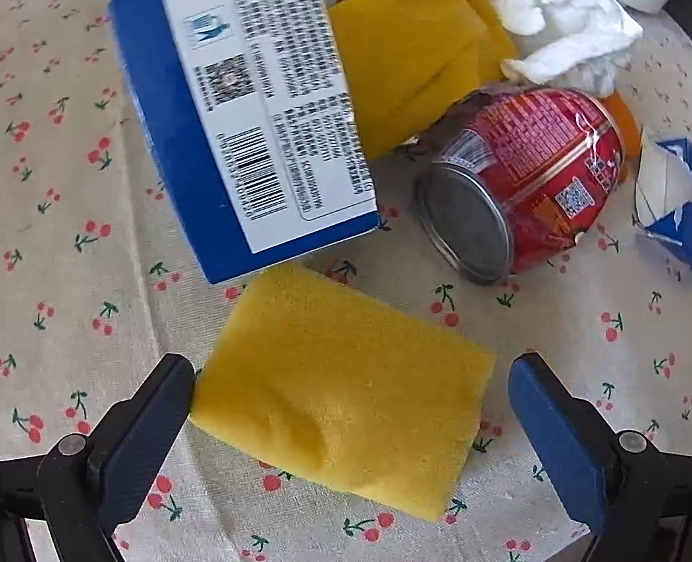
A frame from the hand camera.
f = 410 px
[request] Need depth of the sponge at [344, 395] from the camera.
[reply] 0.112 m
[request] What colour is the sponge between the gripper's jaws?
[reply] Yellow
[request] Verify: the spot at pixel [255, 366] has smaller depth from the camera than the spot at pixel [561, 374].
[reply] yes
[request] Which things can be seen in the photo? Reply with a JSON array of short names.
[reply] ["sponge", "box with a barcode", "can", "cloth", "crumpled white item", "tablecloth", "gripper jaws"]
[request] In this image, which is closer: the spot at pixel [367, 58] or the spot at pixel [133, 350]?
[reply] the spot at pixel [367, 58]
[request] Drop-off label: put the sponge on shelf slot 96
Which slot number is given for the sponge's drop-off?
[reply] Slot 96
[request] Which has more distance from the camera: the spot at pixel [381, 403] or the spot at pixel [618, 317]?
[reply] the spot at pixel [618, 317]
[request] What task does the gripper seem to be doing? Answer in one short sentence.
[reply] It seems to be about to pick up the sponge.
